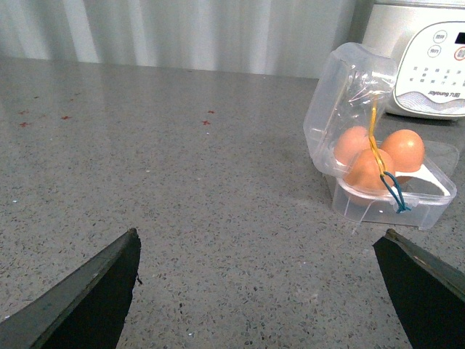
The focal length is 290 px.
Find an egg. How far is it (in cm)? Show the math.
Location: (352, 141)
Endpoints: (335, 156), (367, 131)
Size in the image = √((367 − 335)² + (156 − 131)²) = 41 px
Real size ≈ 3.3 cm
Distance = focal length × real size ÷ size in the image = 290 × 3.3 ÷ 41 = 23.3 cm
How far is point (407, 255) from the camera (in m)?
0.08
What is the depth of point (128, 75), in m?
0.66
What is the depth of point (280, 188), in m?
0.30
